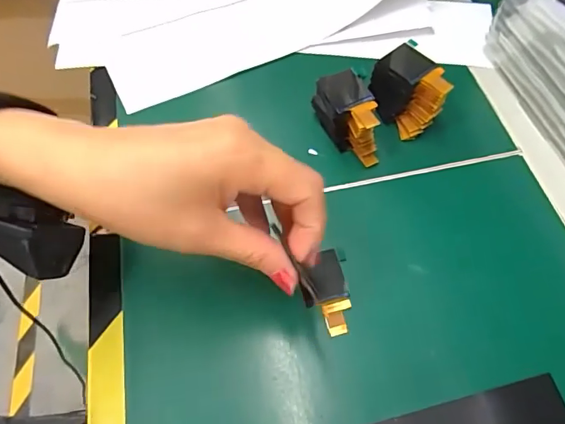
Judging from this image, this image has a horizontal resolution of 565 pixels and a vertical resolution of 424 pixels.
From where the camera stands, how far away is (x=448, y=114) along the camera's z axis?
326 mm

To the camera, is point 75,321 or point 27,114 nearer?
point 27,114

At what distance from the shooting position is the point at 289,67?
0.370 metres

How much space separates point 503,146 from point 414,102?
7.3cm

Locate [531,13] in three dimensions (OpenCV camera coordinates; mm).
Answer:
(177, -141, 305)

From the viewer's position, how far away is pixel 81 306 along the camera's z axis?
106.9cm

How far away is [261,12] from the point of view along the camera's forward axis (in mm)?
418

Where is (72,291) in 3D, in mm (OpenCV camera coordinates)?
(-496, 188, 1075)

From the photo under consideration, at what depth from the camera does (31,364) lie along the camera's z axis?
1004mm

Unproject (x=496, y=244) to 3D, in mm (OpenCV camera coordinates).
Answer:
(147, 22, 296)

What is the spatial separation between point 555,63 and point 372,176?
0.480 feet

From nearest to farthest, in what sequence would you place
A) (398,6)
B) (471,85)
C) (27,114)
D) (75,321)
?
(27,114)
(471,85)
(398,6)
(75,321)

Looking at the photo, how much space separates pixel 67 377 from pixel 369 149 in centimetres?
103.8

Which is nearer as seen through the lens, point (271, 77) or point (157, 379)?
point (157, 379)

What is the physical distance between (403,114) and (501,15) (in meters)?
0.116

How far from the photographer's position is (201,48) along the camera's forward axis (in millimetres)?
426

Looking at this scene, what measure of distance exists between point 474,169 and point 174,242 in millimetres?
218

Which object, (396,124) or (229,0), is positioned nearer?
(396,124)

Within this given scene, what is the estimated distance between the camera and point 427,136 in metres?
0.319

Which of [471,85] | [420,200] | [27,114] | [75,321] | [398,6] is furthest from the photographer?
[75,321]

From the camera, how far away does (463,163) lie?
310 mm

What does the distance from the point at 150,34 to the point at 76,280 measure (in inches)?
33.27

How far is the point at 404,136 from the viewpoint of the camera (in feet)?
1.056
